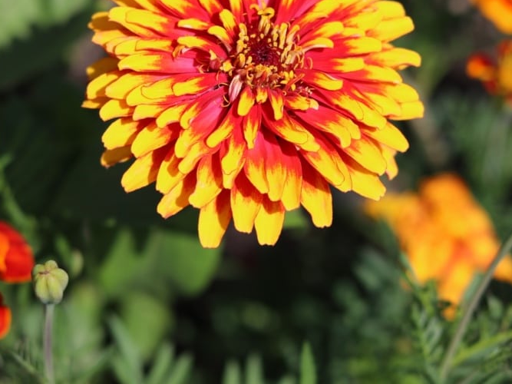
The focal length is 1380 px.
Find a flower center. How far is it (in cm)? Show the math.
Location: (264, 56)
Edges: (232, 100), (285, 24)
Apparent size = √((285 - 232)² + (100 - 24)²) = 93 px
Actual size ≈ 1.9 cm
Depth = focal length × actual size / apparent size = 1380 × 1.9 / 93 = 28.2 cm
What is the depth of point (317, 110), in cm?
27.6
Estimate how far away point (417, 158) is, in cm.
44.1
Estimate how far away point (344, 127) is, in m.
0.268
